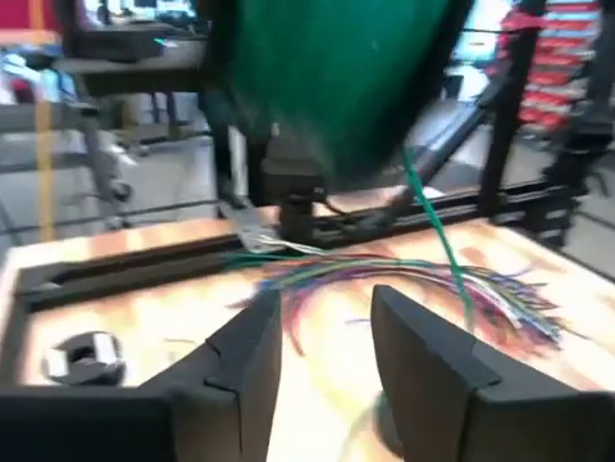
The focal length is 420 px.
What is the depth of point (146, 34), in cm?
76.4
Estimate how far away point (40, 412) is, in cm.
3.4
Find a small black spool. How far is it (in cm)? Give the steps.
Location: (82, 363)
Edge pixels: (44, 358), (122, 358)
Span in pixels = 122 - 44 = 78 px
Actual span ≈ 7.1 cm
Depth = focal length · actual span / span in pixels = 420 · 7.1 / 78 = 38.2 cm
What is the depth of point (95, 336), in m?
0.408
